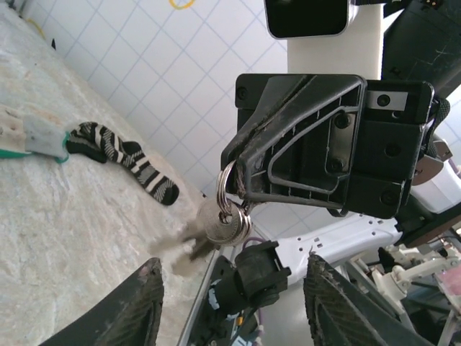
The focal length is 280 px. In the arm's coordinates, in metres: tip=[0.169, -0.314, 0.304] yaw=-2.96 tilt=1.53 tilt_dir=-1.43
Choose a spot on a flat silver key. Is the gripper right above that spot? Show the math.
Flat silver key: pixel (220, 223)
Where the gripper would land: below the image
Error right in the image ≈ -0.013 m
Error up in the image ≈ 0.007 m
Image right, in the arm's axes = (cos(yaw), sin(yaw)) = (cos(-2.96), sin(-2.96)) = (-0.984, -0.181)
Image up, in the arm's axes = (-sin(yaw), cos(yaw)) = (0.181, -0.984)
Move = error right · image right + error up · image up = -0.013 · (-0.984, -0.181) + 0.007 · (0.181, -0.984) = (0.014, -0.005) m
Goal = tip + move = (0.169, -0.314) + (0.014, -0.005) = (0.183, -0.319) m
Distance to move = √(0.014² + (-0.005)²) = 0.015 m
Lined up (within 0.02 m)? 0.015 < 0.02, so yes
